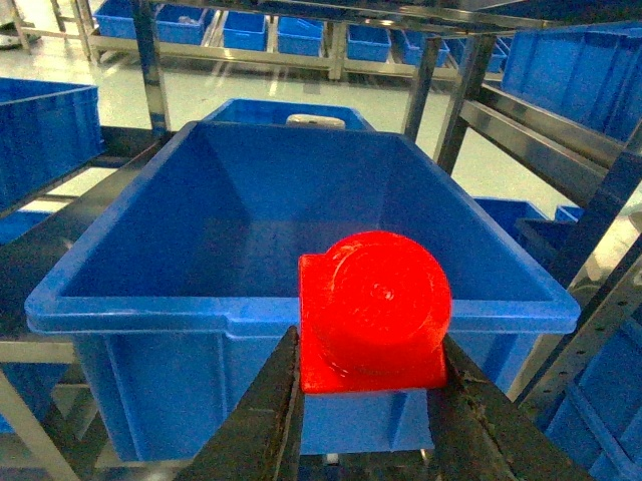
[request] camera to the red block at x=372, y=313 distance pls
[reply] Maybe 7.2 cm.
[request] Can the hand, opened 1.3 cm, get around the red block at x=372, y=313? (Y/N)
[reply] N
